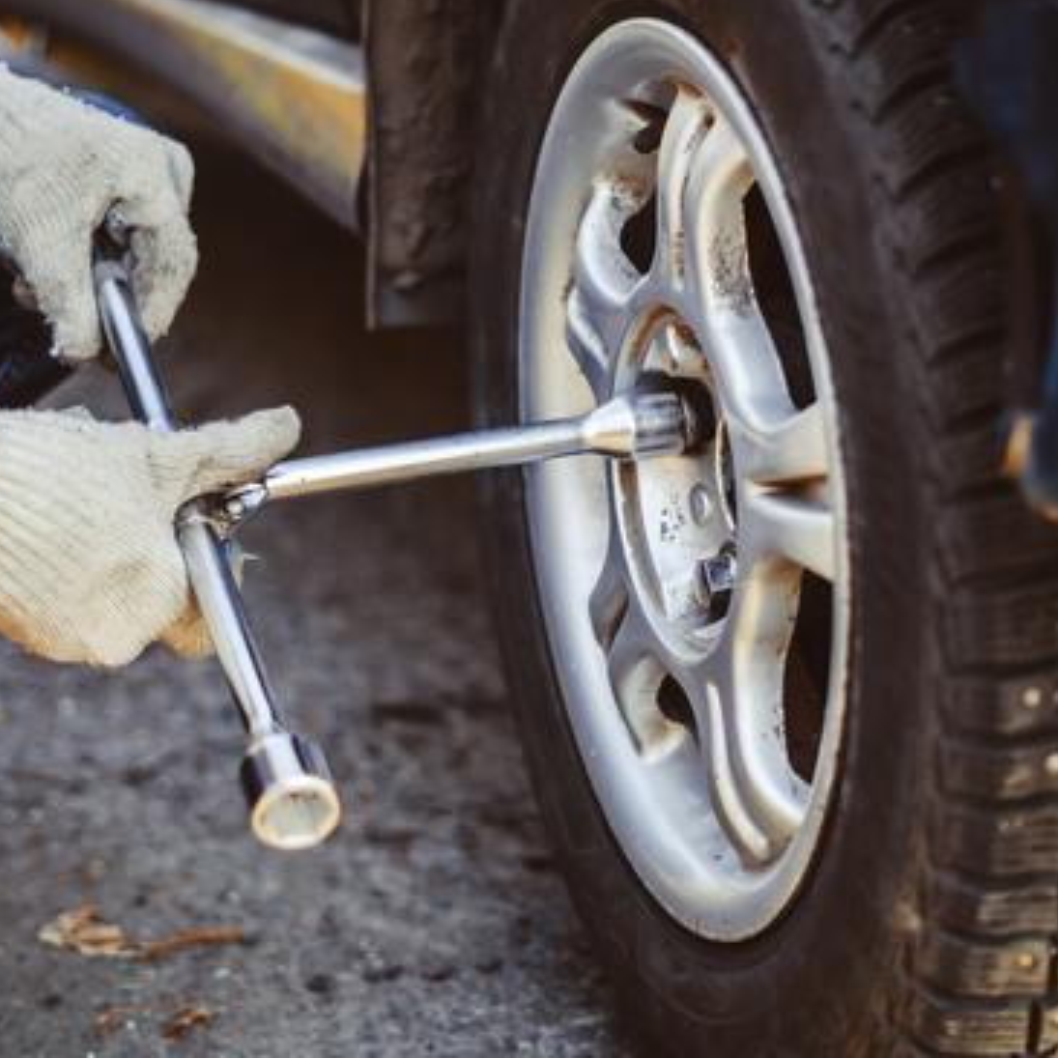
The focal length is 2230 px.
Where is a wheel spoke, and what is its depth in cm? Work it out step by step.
Pixel: (752, 717)
Opposite edges: (752, 859), (757, 563)
Size in the image = √((757 − 752)² + (859 − 563)²) = 296 px
Physical size ≈ 12.3 cm
Depth = focal length × physical size ÷ size in the image = 2230 × 12.3 ÷ 296 = 92.7 cm
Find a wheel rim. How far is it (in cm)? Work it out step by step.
Pixel: (702, 526)
Opposite edges: (642, 21), (729, 934)
Size in the image = √((729 − 642)² + (934 − 21)²) = 917 px
Physical size ≈ 40.1 cm
Depth = focal length × physical size ÷ size in the image = 2230 × 40.1 ÷ 917 = 97.5 cm
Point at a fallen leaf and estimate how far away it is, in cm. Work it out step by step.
Pixel: (114, 940)
Opposite edges: (39, 931), (242, 934)
Size in the image = √((242 − 39)² + (934 − 931)²) = 203 px
Physical size ≈ 10.1 cm
Depth = focal length × physical size ÷ size in the image = 2230 × 10.1 ÷ 203 = 111.0 cm
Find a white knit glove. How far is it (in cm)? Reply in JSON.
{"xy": [94, 529], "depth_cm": 90.9}
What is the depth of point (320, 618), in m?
1.446
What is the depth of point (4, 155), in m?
1.067
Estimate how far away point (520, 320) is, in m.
1.079
